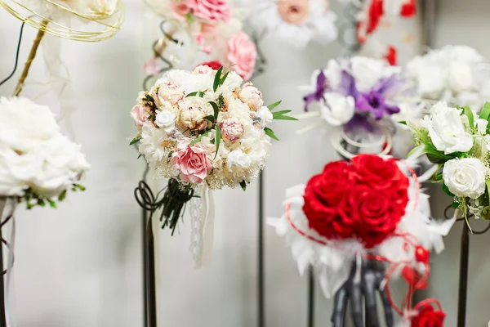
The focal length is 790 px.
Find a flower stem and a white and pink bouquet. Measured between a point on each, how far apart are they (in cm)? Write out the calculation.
Flower stem: at (30, 59), depth ≈ 138.5 cm
White and pink bouquet: at (202, 132), depth ≈ 127.4 cm
Offset in the image plane ≈ 33.7 cm
Depth offset = 138.5 - 127.4 = 11.1 cm
Distance = √(offset in the image plane² + depth offset²) = √(33.7² + 11.1²) = 35.5 cm
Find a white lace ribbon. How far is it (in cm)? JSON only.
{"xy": [202, 227], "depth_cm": 142.3}
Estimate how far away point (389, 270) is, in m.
1.489
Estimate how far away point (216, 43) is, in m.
1.605
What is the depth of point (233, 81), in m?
1.302
